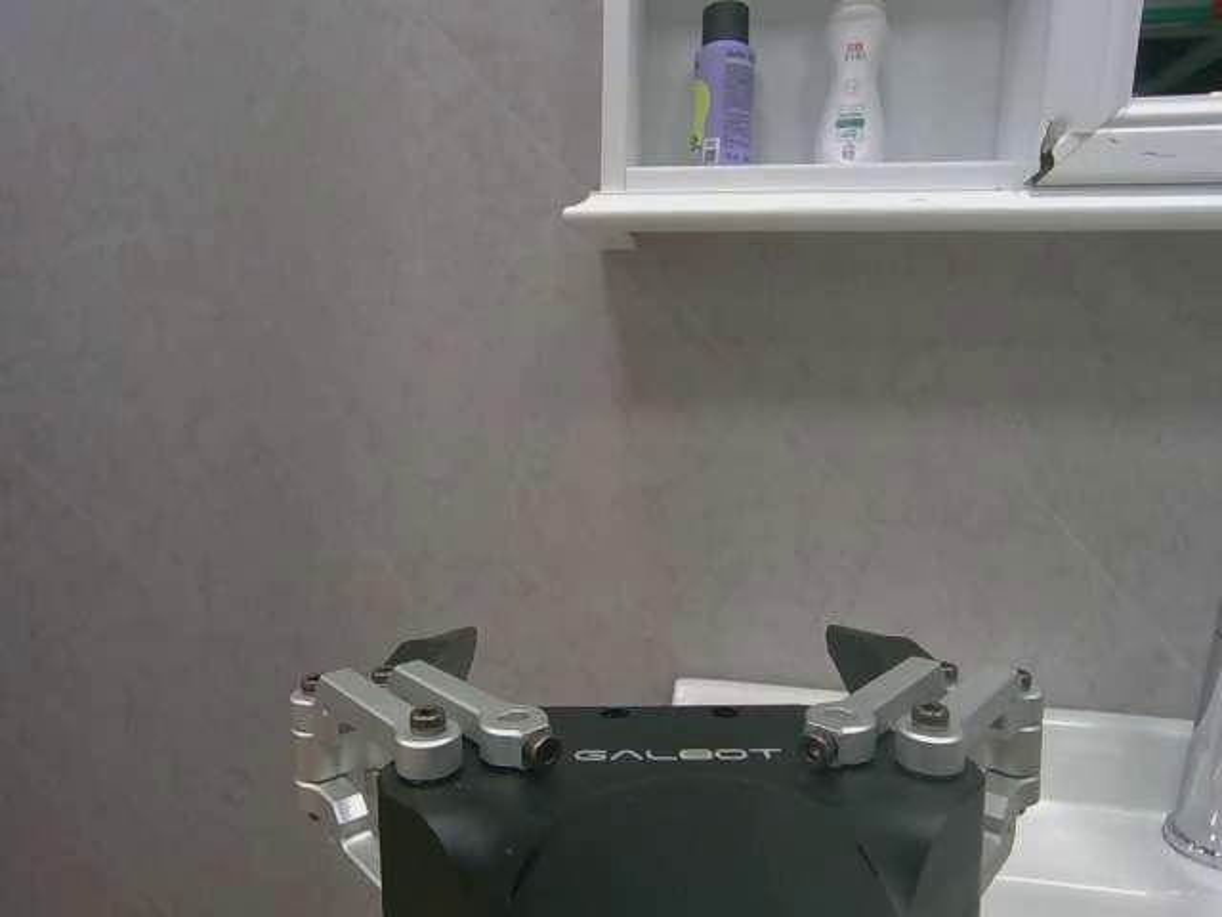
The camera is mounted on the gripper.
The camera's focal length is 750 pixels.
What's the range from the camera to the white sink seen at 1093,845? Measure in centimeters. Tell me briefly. 55.4 cm.
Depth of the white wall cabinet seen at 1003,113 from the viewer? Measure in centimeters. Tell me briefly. Its depth is about 53.7 cm.
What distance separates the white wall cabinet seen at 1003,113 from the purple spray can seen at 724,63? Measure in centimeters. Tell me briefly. Roughly 20.5 cm.
